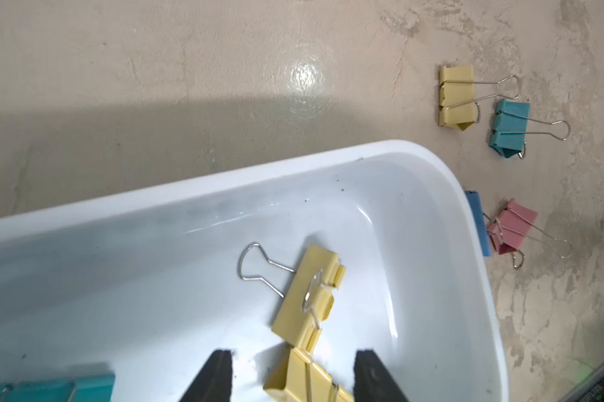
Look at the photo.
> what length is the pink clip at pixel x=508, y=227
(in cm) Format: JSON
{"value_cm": 5.1}
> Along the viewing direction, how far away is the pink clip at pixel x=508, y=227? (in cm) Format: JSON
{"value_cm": 28.9}
